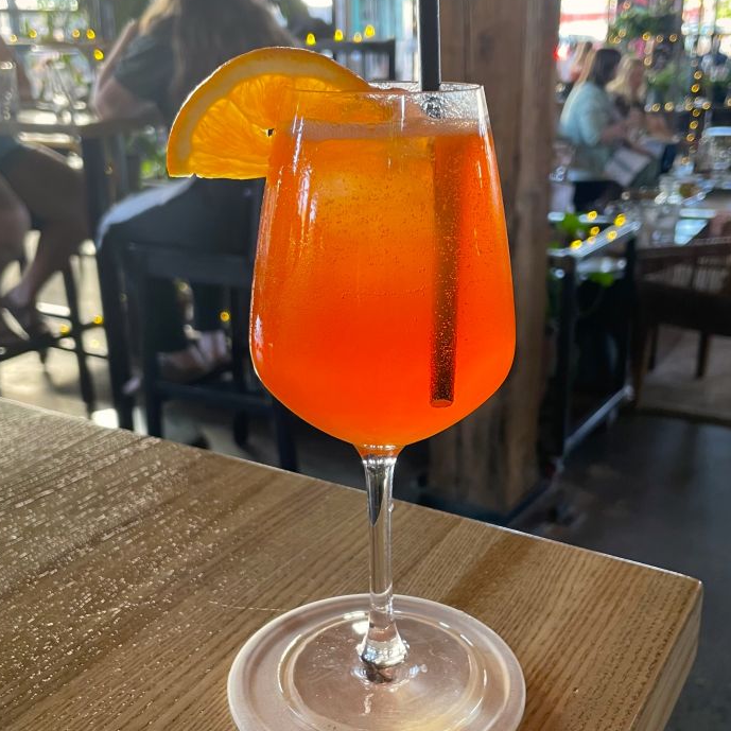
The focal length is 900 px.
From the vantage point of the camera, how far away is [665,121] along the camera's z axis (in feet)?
20.1

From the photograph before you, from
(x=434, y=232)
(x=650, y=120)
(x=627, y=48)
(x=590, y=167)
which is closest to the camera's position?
(x=434, y=232)

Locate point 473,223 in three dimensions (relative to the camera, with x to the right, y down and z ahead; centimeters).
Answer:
(7, -9, 57)

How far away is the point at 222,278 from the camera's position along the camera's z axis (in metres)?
2.36

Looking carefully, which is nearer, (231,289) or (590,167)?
(231,289)

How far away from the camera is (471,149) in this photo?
57 centimetres

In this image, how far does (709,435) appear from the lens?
3.14 metres

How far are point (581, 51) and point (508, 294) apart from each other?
7449 mm

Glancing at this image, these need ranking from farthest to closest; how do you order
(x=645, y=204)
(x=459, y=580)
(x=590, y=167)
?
1. (x=590, y=167)
2. (x=645, y=204)
3. (x=459, y=580)

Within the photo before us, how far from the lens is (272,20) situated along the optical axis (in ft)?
8.90

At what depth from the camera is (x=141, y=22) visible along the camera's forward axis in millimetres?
2784

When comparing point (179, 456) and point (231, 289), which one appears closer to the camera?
point (179, 456)

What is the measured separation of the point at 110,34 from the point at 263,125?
5.39 m

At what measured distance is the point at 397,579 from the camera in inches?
27.0

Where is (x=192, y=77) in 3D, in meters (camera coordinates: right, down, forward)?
(-0.51, -0.84, 2.61)

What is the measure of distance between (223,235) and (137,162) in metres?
1.64

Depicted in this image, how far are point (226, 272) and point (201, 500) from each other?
1634 mm

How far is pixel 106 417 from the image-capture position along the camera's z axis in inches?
128

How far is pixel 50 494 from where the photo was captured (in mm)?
777

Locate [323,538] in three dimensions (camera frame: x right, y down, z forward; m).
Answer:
(-0.03, 0.14, 0.73)

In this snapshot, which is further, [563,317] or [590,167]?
[590,167]

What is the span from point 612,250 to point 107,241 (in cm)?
161

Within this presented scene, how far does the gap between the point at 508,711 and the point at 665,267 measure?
2.79 metres
